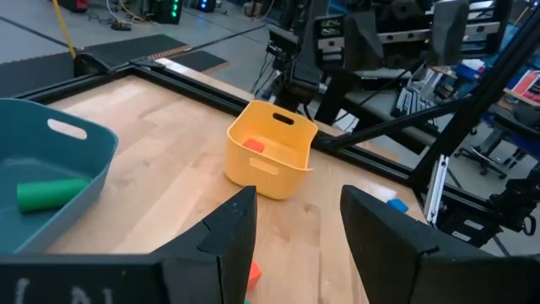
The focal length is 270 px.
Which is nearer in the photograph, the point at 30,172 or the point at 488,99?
the point at 30,172

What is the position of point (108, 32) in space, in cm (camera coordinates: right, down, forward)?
(-179.3, -133.5, 296.2)

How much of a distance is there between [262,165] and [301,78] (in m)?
0.254

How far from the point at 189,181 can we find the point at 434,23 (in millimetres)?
353

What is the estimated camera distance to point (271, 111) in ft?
1.799

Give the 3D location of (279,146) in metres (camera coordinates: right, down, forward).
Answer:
(0.015, -0.017, 0.566)

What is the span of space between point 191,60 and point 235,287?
10.675 feet

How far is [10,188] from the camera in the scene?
29.7 cm

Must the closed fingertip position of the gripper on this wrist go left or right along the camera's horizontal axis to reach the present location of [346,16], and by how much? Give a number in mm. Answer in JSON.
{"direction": "right", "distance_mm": 65}

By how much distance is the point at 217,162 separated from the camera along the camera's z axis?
46.5cm

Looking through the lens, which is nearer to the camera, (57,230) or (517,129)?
(57,230)

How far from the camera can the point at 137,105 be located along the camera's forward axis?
0.524 m

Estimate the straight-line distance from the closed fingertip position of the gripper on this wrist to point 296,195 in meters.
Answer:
0.365

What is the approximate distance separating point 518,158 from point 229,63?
394.6 centimetres

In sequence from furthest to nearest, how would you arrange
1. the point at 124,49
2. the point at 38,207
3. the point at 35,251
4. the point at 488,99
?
the point at 124,49 > the point at 488,99 > the point at 38,207 > the point at 35,251

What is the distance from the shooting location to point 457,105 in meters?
0.548

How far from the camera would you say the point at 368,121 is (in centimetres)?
86.7

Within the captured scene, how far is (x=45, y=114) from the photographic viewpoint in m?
0.313

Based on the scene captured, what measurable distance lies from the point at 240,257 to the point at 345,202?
4.4 centimetres

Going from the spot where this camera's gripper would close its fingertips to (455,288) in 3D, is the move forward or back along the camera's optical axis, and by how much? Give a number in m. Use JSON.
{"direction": "back", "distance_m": 0.061}

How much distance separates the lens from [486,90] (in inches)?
20.33

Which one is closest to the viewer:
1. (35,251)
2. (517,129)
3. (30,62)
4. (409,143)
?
(35,251)

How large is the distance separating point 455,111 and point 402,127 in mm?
102

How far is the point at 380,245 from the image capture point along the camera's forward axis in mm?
75

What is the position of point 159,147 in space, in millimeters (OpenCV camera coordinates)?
(-184, -12, 446)

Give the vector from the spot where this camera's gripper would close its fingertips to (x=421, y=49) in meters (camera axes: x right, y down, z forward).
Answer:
(0.144, -0.128, 0.170)

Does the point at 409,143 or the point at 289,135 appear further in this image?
the point at 409,143
